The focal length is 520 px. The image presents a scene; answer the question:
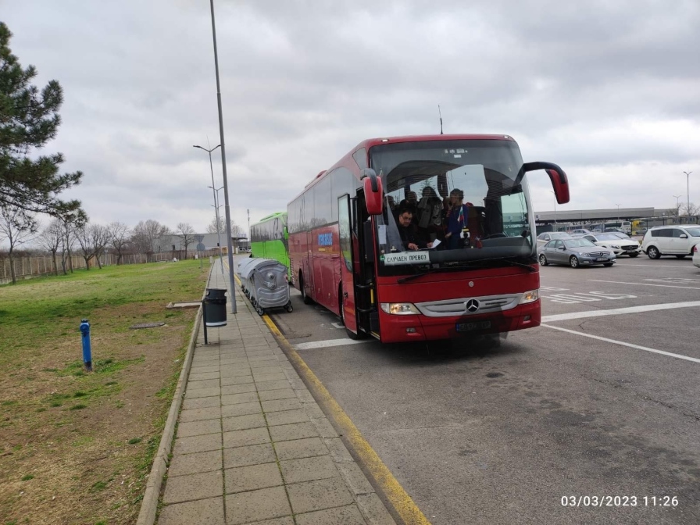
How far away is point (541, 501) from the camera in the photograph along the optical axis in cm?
362

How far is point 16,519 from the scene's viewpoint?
3643 mm

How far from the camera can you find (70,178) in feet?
54.1

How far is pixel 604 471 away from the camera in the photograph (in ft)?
13.1

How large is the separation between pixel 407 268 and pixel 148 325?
28.5 feet

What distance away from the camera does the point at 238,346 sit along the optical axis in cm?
994

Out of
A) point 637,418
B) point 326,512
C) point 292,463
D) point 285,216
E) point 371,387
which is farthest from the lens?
point 285,216

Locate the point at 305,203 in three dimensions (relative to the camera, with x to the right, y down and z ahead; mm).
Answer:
(-1273, -1672, 14648)

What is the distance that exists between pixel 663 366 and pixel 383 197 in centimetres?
435

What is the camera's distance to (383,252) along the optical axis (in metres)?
7.45

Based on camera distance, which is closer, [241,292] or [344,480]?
[344,480]

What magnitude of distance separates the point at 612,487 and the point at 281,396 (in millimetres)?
3721

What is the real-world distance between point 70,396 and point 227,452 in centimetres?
351

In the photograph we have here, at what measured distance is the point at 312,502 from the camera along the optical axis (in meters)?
3.61

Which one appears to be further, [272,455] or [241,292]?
[241,292]

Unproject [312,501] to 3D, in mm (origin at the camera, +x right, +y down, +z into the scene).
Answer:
(-266, 1679, 3625)

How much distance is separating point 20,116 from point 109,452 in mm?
14998

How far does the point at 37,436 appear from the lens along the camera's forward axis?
5.40m

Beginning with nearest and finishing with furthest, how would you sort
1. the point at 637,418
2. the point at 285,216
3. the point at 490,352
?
the point at 637,418 → the point at 490,352 → the point at 285,216

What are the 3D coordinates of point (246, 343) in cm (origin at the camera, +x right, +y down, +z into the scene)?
(-205, 160, 1026)

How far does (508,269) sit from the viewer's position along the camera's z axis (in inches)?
301

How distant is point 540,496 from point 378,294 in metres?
4.19

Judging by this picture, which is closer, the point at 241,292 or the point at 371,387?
the point at 371,387
